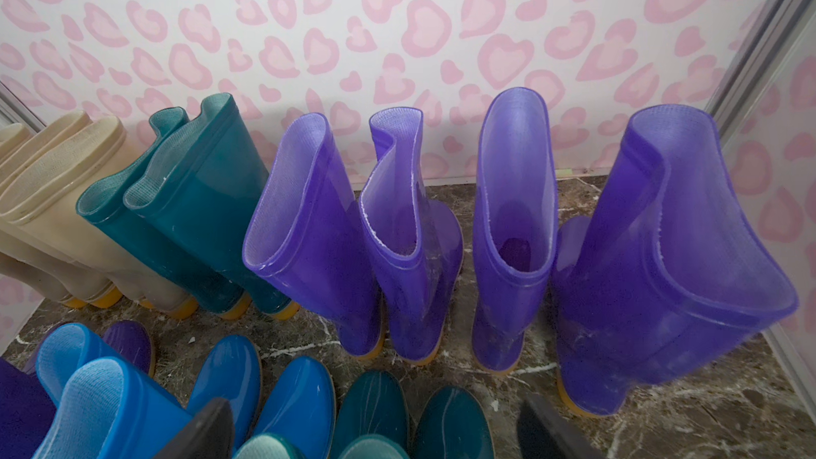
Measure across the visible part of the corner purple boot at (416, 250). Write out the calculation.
Actual span ≈ 26.4 cm
Endpoints: (378, 112), (441, 338)
Span in pixels = √((441 − 378)² + (338 − 112)²) = 235 px
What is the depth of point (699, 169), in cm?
20.7
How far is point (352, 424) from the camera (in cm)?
37.3
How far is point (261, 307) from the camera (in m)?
0.487
